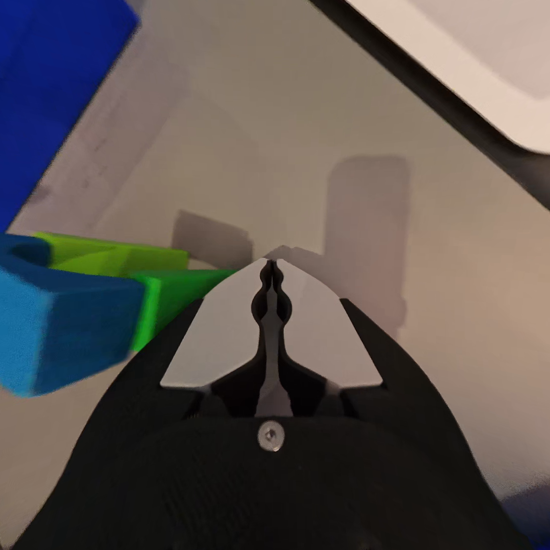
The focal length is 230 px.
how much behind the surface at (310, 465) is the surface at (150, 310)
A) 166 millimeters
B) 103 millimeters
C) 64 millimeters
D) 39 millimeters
D
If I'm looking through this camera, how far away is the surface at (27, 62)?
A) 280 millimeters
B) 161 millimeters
B
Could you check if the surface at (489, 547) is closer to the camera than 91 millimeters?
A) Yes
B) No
A
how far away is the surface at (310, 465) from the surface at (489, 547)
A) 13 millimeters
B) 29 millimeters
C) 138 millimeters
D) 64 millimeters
B
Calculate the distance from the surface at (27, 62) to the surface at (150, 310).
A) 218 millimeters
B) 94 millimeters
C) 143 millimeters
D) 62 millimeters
A
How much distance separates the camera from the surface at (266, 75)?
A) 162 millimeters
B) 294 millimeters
A
